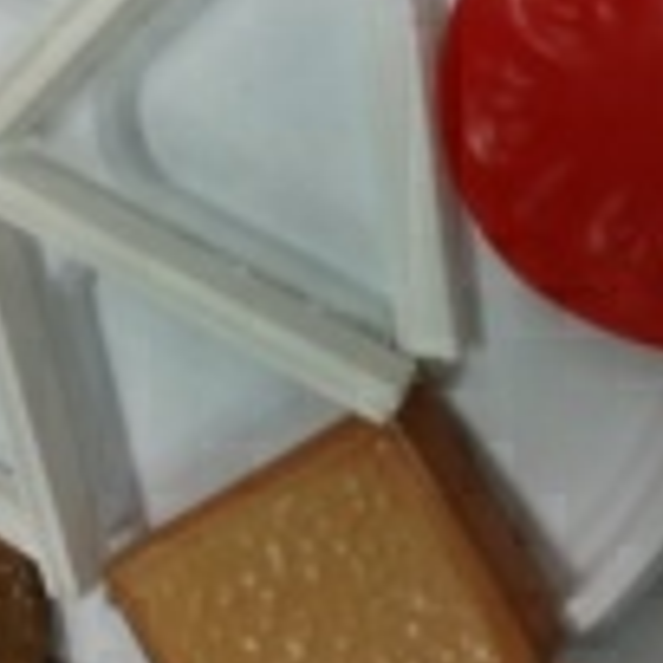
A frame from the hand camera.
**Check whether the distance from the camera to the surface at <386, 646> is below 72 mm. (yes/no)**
No

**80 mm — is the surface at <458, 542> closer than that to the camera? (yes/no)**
No

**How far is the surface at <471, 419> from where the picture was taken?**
170 mm

